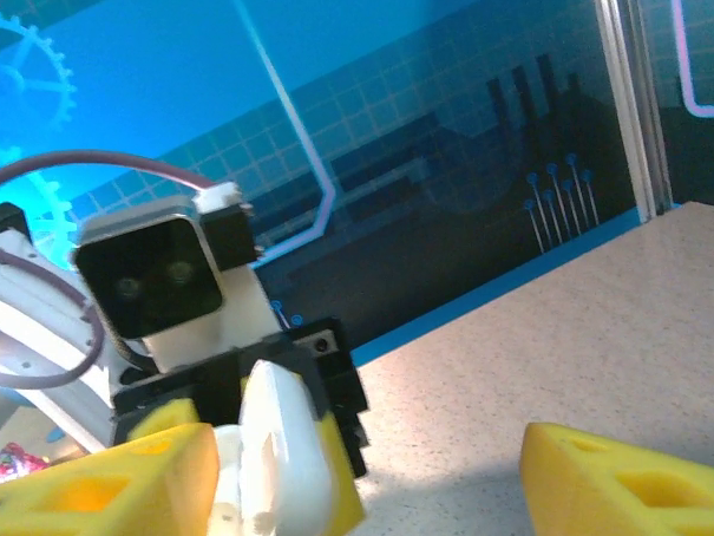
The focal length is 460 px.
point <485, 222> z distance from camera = 76.6 cm
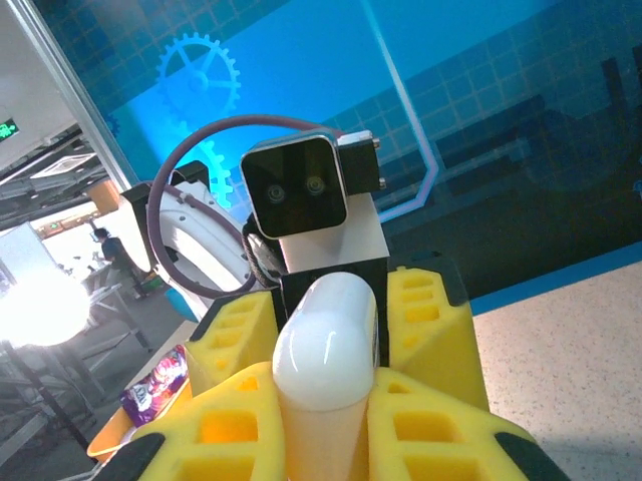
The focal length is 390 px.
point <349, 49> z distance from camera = 63.1 cm
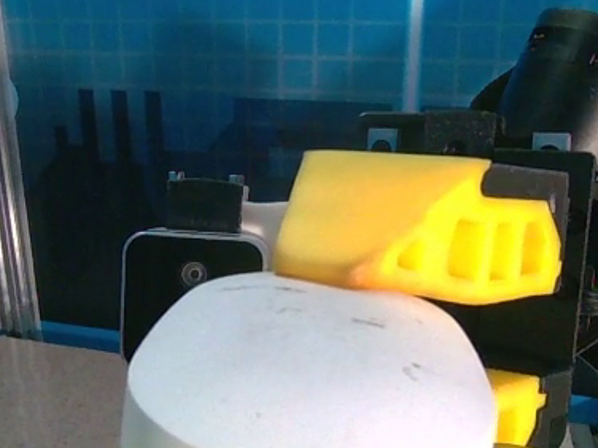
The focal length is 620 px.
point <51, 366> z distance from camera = 70.0 cm
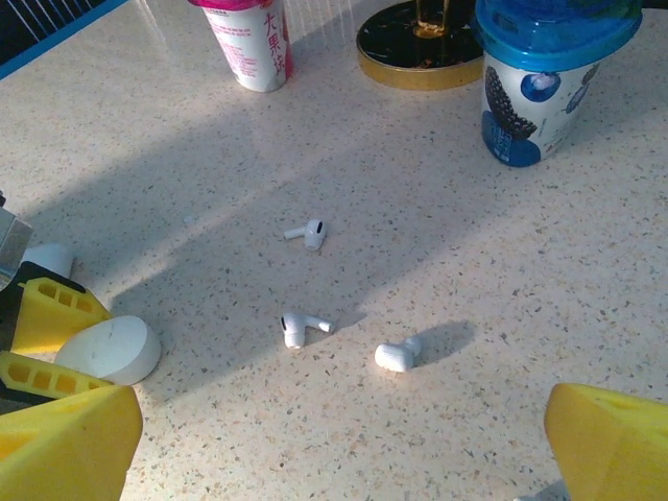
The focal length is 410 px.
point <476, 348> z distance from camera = 23.4 cm
